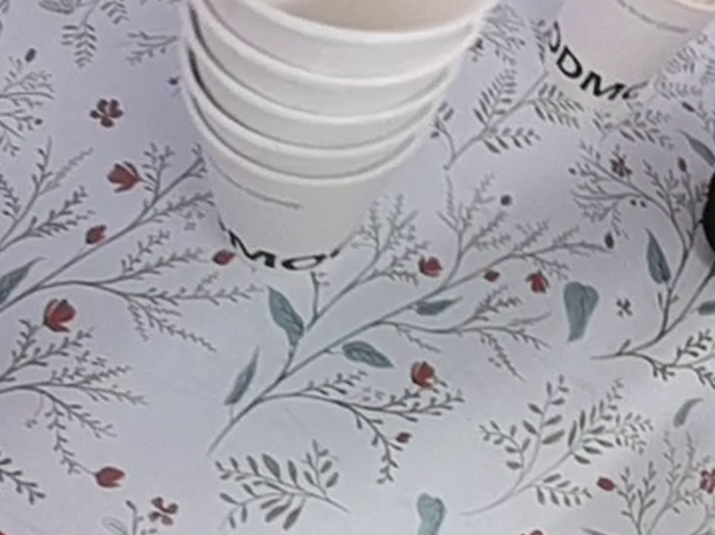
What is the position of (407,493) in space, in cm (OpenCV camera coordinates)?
(2.0, 9.7, 28.3)

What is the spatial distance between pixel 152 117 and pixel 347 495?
205mm

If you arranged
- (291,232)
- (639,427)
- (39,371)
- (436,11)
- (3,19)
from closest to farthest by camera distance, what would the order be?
1. (436,11)
2. (291,232)
3. (39,371)
4. (639,427)
5. (3,19)

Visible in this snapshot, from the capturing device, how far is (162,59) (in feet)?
1.141

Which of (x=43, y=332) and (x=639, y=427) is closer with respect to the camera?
(x=43, y=332)

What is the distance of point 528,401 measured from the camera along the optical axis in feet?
1.012

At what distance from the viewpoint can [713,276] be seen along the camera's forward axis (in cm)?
35.3

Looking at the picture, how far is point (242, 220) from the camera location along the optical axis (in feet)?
0.843

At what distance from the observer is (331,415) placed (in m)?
0.292

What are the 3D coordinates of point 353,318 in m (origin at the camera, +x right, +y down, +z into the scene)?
(-0.002, 0.023, 0.310)

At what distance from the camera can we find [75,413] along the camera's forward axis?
273 mm

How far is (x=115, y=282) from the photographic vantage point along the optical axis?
11.74 inches

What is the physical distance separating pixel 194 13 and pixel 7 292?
0.574 feet

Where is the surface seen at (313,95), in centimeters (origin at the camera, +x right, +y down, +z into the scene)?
(-1.2, -4.3, 17.1)

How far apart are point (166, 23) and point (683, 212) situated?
0.315 meters

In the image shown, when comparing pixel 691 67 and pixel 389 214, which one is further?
pixel 691 67

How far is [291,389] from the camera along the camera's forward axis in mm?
293

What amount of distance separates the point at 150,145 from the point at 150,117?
17 millimetres

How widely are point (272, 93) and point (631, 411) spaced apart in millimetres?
240

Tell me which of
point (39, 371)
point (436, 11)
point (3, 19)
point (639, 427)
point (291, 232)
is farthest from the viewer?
point (3, 19)

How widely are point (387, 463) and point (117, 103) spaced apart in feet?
0.723

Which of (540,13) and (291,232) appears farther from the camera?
(540,13)

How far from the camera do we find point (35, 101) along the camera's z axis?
0.325 meters
